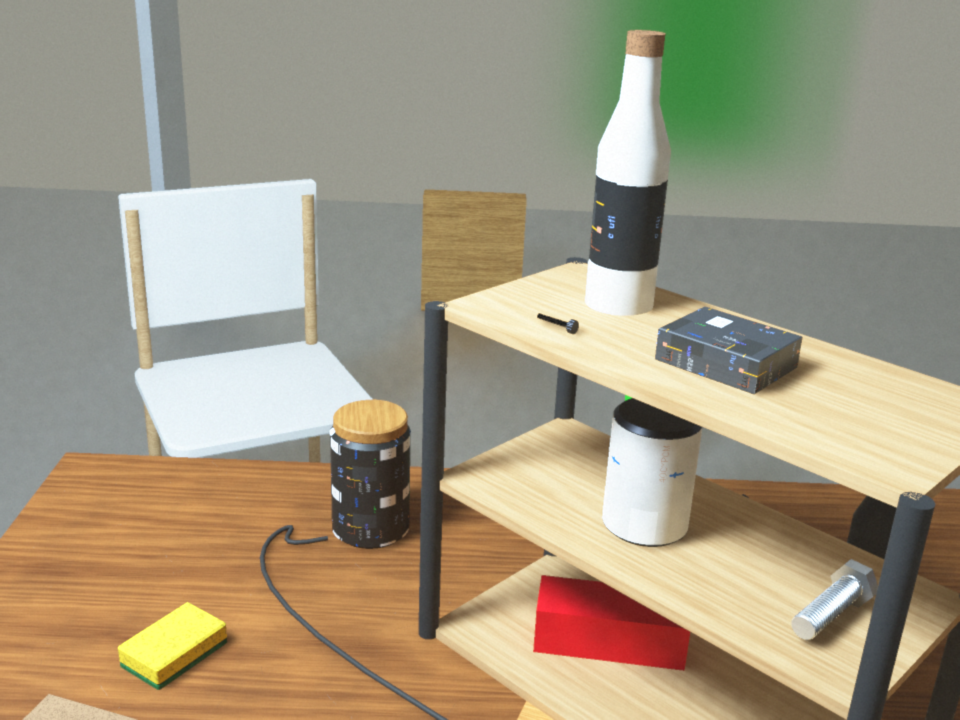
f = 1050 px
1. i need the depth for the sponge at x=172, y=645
Approximately 98.6 centimetres.
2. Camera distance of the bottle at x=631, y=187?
Looks like 86.0 centimetres.
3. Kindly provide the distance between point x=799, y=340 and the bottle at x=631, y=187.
18.3 centimetres or so.
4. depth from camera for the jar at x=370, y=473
Estimated at 113.9 centimetres.
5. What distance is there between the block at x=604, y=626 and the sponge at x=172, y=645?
Roughly 40.7 centimetres in a straight line.
